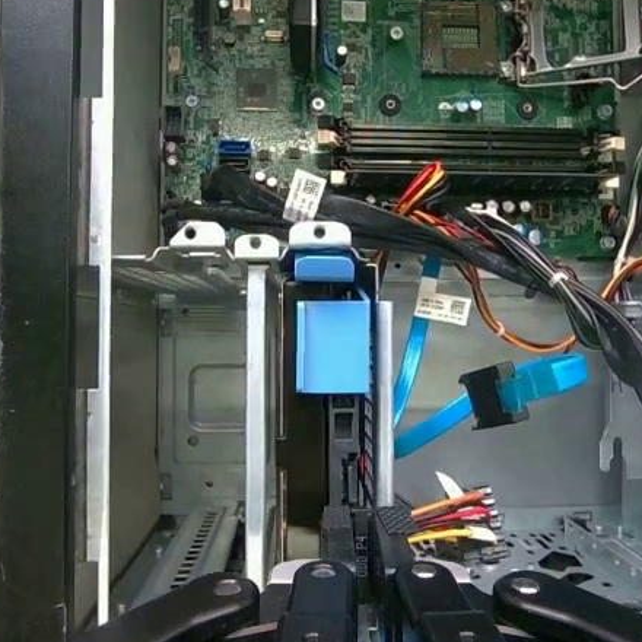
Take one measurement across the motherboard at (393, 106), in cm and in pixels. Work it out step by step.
Physical size ≈ 24.2 cm
Endpoints: (164, 106), (615, 106)
Apparent size = 615 - 164 = 451 px
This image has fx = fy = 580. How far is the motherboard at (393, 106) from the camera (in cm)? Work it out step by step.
Distance from the camera = focal length × physical size / apparent size = 580 × 24.2 / 451 = 31.1 cm
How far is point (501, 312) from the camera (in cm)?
32.2
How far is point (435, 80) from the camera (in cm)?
31.1
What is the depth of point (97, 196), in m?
0.15
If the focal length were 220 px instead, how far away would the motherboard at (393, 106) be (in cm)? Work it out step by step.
Distance from the camera = focal length × physical size / apparent size = 220 × 24.2 / 451 = 11.8 cm
